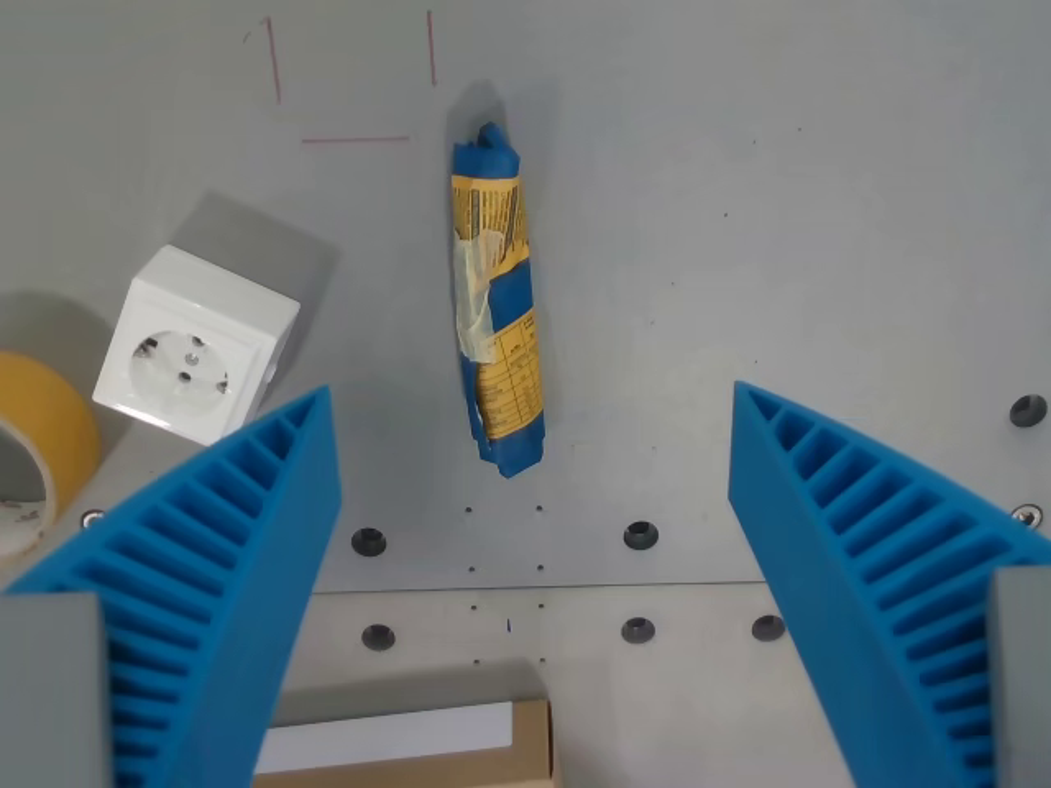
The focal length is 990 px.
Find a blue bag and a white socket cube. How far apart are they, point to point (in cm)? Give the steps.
Blue bag: at (498, 304), depth ≈ 42.9 cm
White socket cube: at (197, 345), depth ≈ 43.0 cm
Offset in the image plane ≈ 13.1 cm
Depth offset = 43.0 - 42.9 = 0.1 cm
Straight-line distance = √(offset in the image plane² + depth offset²) = √(13.1² + 0.1²) = 13.1 cm
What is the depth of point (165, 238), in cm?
44.3
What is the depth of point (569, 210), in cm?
43.9
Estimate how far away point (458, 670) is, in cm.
55.1
